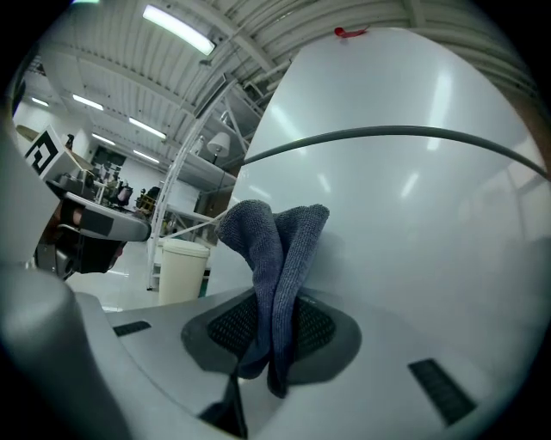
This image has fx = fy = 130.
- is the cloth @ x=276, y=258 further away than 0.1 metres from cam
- No.
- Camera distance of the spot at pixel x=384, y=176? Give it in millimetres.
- Roughly 87 millimetres.
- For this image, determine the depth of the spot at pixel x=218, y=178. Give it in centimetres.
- Around 117 centimetres.
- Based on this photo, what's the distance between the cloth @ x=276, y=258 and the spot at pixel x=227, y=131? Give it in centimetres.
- It's about 135 centimetres.
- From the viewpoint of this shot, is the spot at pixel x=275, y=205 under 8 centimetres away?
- No.
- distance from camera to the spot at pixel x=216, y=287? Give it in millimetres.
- Its depth is about 186 millimetres.
